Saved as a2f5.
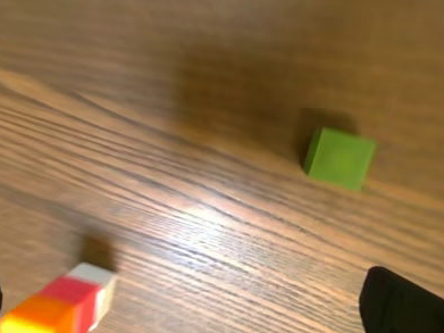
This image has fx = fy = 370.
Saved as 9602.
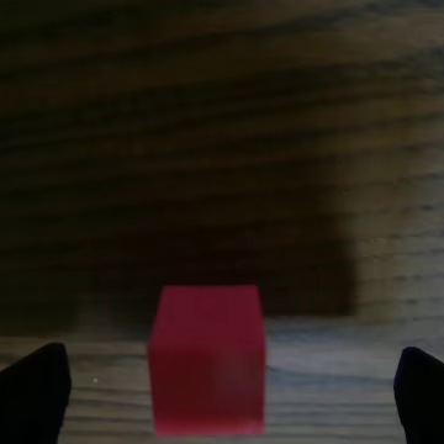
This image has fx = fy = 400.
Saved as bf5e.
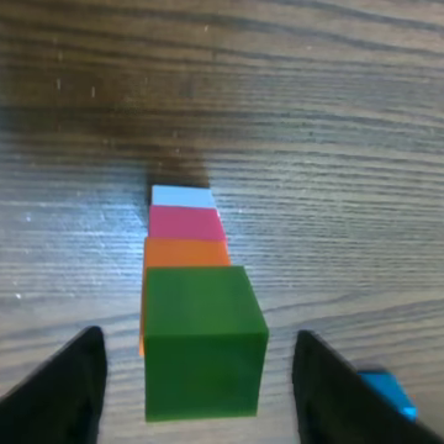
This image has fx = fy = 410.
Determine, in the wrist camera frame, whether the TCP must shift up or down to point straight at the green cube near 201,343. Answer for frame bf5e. Head up to aim at the green cube near 201,343.
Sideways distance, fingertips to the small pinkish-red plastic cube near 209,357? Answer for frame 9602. Should be 0.3cm to the left.
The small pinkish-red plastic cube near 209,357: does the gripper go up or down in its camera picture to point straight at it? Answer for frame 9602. Up from the camera's view.
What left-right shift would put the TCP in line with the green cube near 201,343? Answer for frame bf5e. That's 0.1cm to the right.
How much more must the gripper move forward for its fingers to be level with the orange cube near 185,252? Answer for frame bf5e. Roughly 2.9cm.
